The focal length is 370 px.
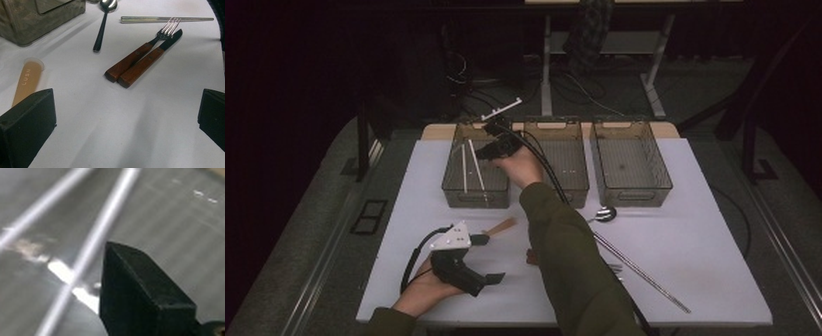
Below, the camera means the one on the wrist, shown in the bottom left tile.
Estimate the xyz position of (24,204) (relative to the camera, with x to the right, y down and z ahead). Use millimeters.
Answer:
(-56, -31, 238)

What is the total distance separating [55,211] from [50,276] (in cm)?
4.7

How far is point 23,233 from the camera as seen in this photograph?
0.775 feet

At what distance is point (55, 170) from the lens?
243mm

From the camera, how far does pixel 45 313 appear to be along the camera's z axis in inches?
8.41

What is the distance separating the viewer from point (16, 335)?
8.12 inches

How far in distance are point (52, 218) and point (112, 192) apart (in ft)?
0.143

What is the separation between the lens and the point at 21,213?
0.240 meters

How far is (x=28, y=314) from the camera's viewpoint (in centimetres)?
21.2

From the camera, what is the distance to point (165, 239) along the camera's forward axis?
24.2 centimetres

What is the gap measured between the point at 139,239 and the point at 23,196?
77 mm

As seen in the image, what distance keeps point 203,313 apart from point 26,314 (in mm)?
96

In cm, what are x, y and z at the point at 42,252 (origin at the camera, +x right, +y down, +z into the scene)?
(-4.4, 0.1, 23.1)

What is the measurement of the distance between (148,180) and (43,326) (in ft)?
0.395

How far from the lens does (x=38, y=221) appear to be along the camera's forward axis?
24.1 cm

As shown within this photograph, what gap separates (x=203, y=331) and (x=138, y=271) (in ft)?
0.065

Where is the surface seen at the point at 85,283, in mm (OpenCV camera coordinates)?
(-17, 19, 224)

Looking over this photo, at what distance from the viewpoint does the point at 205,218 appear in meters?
0.251
